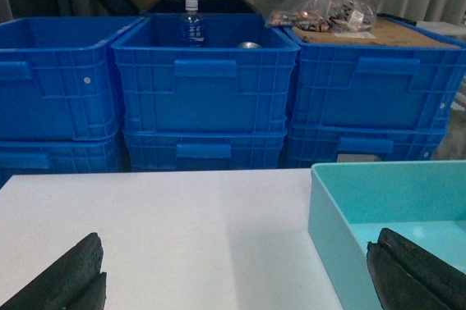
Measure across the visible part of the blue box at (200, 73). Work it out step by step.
True span ≈ 28.9 cm
Endpoints: (121, 73), (289, 73)
Apparent span = 289 - 121 = 168 px
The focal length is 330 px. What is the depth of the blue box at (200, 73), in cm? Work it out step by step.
Depth = focal length · true span / apparent span = 330 · 28.9 / 168 = 56.8 cm
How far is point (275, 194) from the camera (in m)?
0.545
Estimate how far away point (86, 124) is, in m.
0.566
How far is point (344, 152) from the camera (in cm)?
68.3
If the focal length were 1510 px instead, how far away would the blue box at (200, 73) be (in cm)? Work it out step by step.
Depth = focal length · true span / apparent span = 1510 · 28.9 / 168 = 259.8 cm
